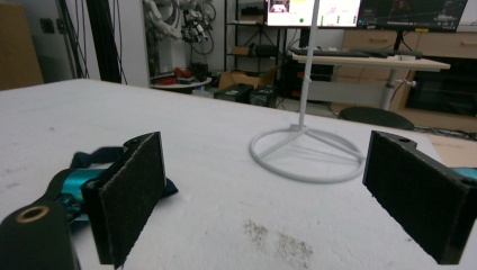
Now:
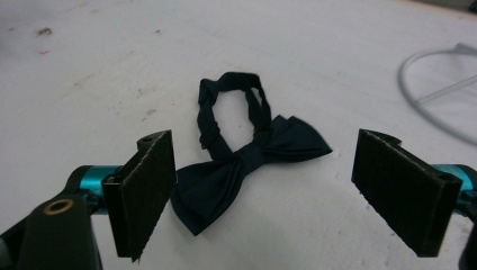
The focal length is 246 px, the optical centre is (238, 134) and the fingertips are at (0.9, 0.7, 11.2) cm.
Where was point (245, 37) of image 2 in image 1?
[133, 129]
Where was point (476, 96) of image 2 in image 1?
[301, 152]
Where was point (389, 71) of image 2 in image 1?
[243, 143]
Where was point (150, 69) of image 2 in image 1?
[29, 154]
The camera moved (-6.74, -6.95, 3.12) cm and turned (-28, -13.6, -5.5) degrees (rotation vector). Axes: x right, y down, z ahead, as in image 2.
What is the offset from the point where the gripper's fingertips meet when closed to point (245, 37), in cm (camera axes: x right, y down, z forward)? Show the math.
Match in image 1: (133, 129)
Lens distortion: small
Without the rotation = (133, 129) rotated by (28, 13.6, 5.5) degrees = (195, -7)
Shift in x = 195 - 245 = -50 px
Pixels from centre = 195 - 238 = -43 px
Depth = (focal length * move right - pixels from centre * move ahead) / shift = (246 * (-6.74) - (-43) * 3.12) / (-50) = (-1658.04 - (-134.16)) / (-50) = -1523.88 / (-50) = 30.5 cm
Right of the camera ~ 1.0 cm
Down from the camera ~ -12.2 cm
From the fingertips = (right, down, depth) - fingertips = (1.0, -12.2, 30.5) - (0.9, 0.7, 11.2) = (0.1, -12.9, 19.3) cm
Between the fingers? no
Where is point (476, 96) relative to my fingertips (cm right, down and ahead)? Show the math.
Match in image 1: (301, 152)
Lens distortion: small
Without the rotation = (301, 152) rotated by (28, 13.6, 5.5) degrees = (383, 31)
Shift in x = 383 - 476 = -93 px
Pixels from centre = 383 - 238 = 145 px
Depth = (focal length * move right - pixels from centre * move ahead) / shift = (246 * (-6.74) - 145 * 3.12) / (-93) = (-1658.04 - 452.4) / (-93) = -2110.44 / (-93) = 22.7 cm
Right of the camera ~ 22.2 cm
Down from the camera ~ -3.6 cm
From the fingertips = (right, down, depth) - fingertips = (22.2, -3.6, 22.7) - (0.9, 0.7, 11.2) = (21.3, -4.3, 11.5) cm
Between the fingers? no
